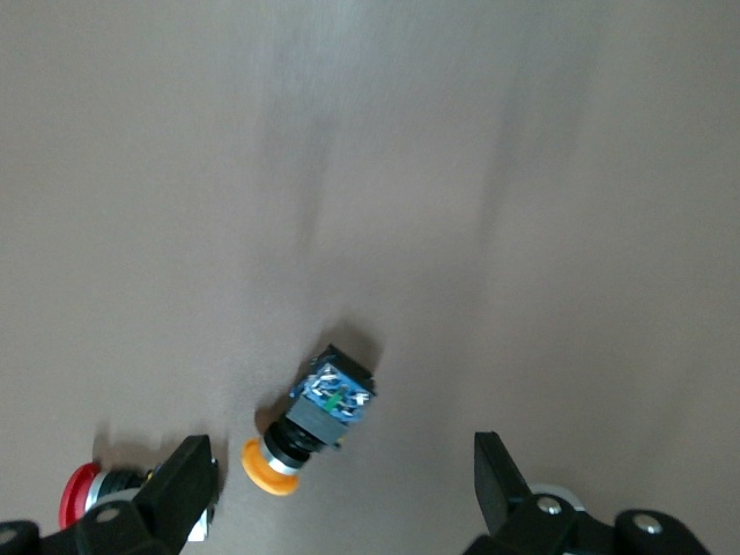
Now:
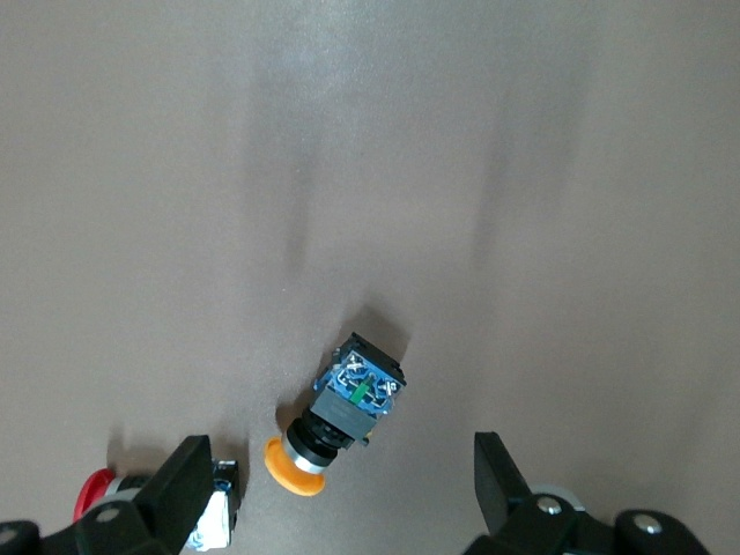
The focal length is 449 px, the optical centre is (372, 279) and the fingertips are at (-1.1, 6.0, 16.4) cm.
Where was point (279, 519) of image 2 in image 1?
[254, 514]
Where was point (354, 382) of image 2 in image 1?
[328, 392]
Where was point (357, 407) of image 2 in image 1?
[330, 415]
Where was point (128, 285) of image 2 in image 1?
[121, 288]
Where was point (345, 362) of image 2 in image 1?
[319, 373]
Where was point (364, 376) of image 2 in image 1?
[337, 387]
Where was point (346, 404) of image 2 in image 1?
[319, 412]
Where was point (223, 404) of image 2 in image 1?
[206, 405]
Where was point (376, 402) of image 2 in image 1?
[347, 411]
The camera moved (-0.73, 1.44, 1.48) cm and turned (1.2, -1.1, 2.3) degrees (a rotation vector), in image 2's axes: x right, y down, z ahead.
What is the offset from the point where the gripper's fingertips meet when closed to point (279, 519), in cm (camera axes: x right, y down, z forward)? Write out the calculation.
Same point in image 1: (254, 514)
Lens distortion: small
With the camera's turn undone = (254, 514) rotated by (-1.2, 1.1, -2.3) degrees = (272, 529)
Parallax in y = 529 - 519 = 10 px
Pixels from centre = 529 - 279 = 250 px
Depth = (focal length * move down - pixels from centre * move ahead) / parallax = (449 * 1.44 - 250 * 1.48) / 10 = (646.56 - 370) / 10 = 276.56 / 10 = 27.7 cm
Right of the camera: about -5.8 cm
Down from the camera: about 15.0 cm
From the fingertips = (right, down, depth) - fingertips = (-5.8, 15.0, 27.7) - (-1.1, 6.0, 16.4) = (-4.7, 9.0, 11.3) cm
Would closing now pinch that exact spot? no
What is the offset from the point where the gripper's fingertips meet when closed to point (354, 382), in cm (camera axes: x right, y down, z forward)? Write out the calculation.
Same point in image 1: (328, 392)
Lens distortion: small
With the camera's turn undone = (328, 392) rotated by (-1.2, 1.1, -2.3) degrees = (341, 403)
Parallax in y = 403 - 382 = 21 px
Pixels from centre = 403 - 279 = 124 px
Depth = (focal length * move down - pixels from centre * move ahead) / parallax = (449 * 1.44 - 124 * 1.48) / 21 = (646.56 - 183.52) / 21 = 463.04 / 21 = 22.0 cm
Right of the camera = (x - centre x) * depth / focal length = (354 - 372) * 22.0 / 449 = -0.9 cm
Down from the camera = (y - centre y) * depth / focal length = (382 - 279) * 22.0 / 449 = 5.0 cm
From the fingertips = (right, down, depth) - fingertips = (-0.9, 5.0, 22.0) - (-1.1, 6.0, 16.4) = (0.2, -1.0, 5.6) cm
Would closing now pinch that exact spot? no
